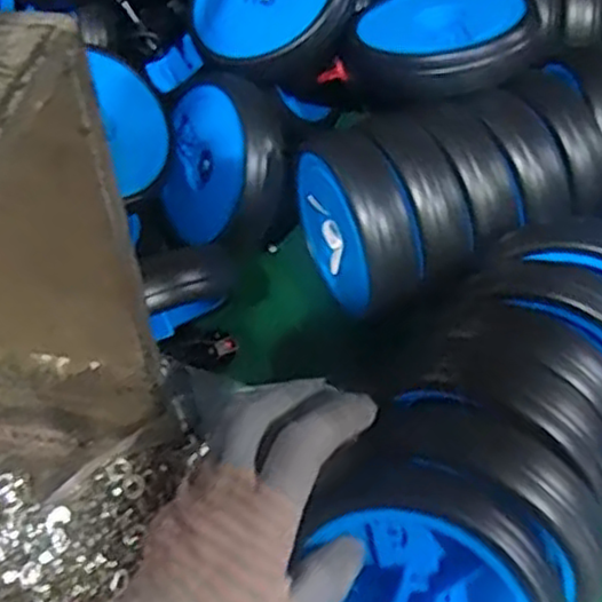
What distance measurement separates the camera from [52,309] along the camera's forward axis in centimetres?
40.9

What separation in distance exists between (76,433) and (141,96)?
0.253 m

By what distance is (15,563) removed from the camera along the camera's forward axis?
18.26 inches

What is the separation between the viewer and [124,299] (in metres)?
0.389

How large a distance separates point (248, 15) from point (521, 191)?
245 mm

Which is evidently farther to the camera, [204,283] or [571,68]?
[571,68]

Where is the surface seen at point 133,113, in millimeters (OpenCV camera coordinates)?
(-122, -136, 574)

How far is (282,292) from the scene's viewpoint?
23.75 inches

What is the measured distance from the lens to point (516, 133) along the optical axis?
0.527 metres

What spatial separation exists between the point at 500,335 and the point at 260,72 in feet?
0.882

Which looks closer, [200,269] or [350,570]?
[350,570]

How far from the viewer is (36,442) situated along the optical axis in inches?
20.17

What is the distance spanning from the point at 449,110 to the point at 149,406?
0.267m

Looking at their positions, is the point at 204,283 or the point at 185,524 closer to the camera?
the point at 185,524

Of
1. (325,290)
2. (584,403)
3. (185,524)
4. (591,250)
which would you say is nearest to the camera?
(185,524)

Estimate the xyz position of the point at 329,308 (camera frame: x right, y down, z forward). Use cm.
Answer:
(1.9, 0.5, 56.0)

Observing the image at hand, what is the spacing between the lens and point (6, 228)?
0.358 meters

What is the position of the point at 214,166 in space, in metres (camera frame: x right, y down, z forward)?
(-0.062, -0.096, 0.568)

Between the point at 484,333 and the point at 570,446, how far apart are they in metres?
0.074

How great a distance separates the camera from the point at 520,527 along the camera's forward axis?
0.385 metres

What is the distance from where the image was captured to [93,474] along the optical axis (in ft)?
1.576

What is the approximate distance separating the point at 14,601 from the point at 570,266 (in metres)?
0.365

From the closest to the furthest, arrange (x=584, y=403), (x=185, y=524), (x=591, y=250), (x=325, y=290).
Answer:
1. (x=185, y=524)
2. (x=584, y=403)
3. (x=591, y=250)
4. (x=325, y=290)
